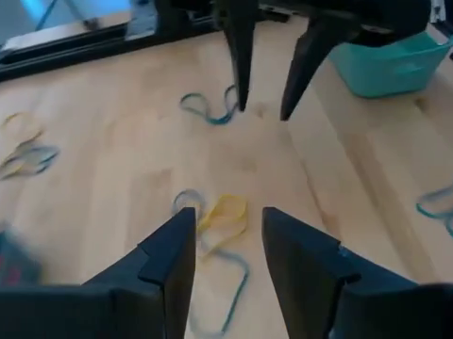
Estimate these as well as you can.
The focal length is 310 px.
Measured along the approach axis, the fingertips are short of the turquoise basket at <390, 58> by 229 millimeters.
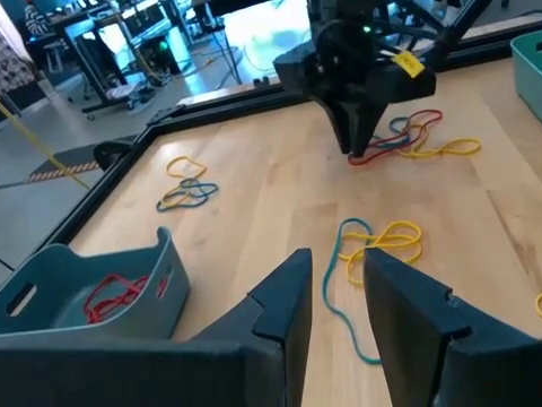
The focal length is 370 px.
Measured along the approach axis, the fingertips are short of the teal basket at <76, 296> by 214 millimeters.
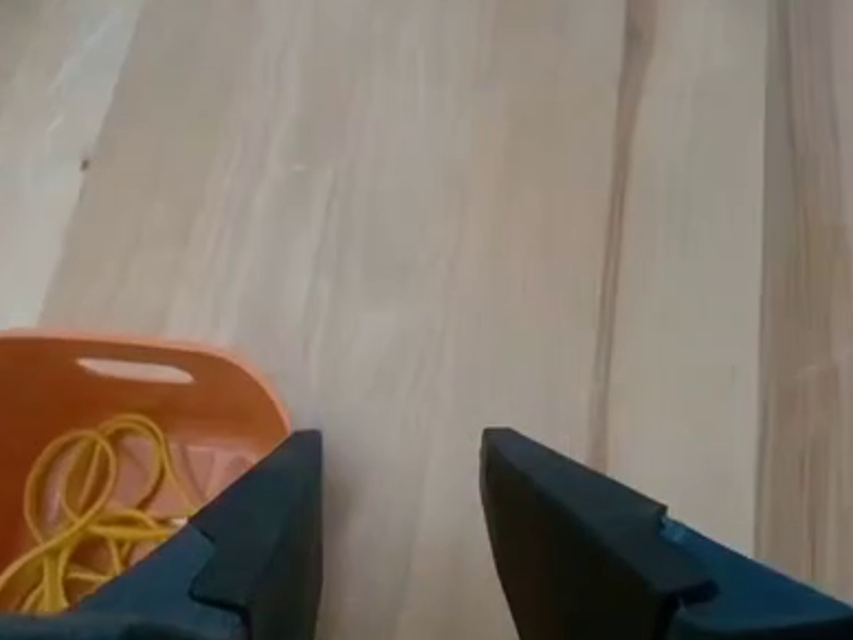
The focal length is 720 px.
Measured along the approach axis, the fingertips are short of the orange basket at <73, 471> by 100 millimeters.
